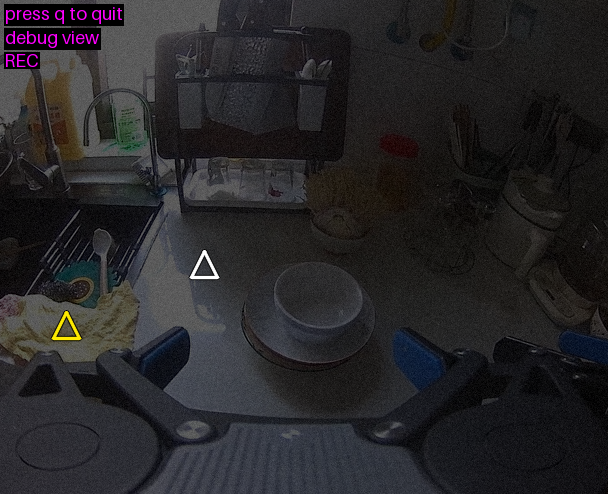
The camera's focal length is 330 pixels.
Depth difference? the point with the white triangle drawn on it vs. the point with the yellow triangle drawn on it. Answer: approximately 0.160 meters
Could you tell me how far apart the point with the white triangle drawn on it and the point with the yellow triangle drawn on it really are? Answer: approximately 0.265 meters
